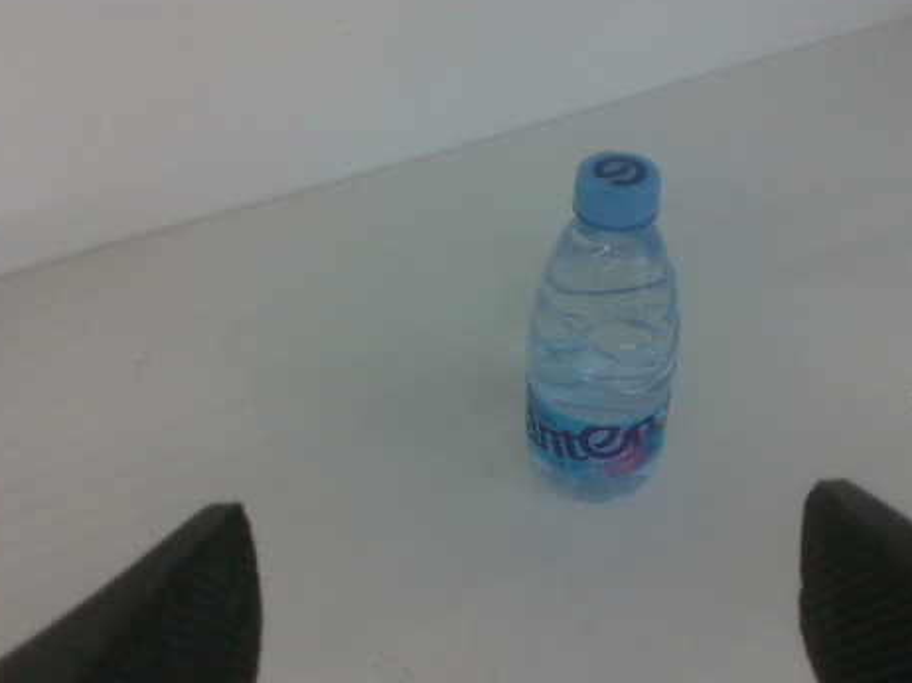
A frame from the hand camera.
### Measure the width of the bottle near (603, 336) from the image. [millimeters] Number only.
62

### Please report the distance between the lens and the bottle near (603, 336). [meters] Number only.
0.354

